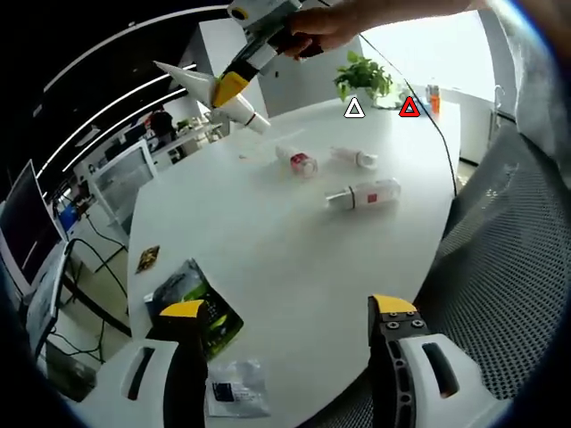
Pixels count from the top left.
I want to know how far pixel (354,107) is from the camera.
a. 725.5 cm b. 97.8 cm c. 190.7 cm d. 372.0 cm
b
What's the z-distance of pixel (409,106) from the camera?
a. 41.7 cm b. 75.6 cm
b
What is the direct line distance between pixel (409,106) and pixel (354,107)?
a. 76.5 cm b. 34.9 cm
b
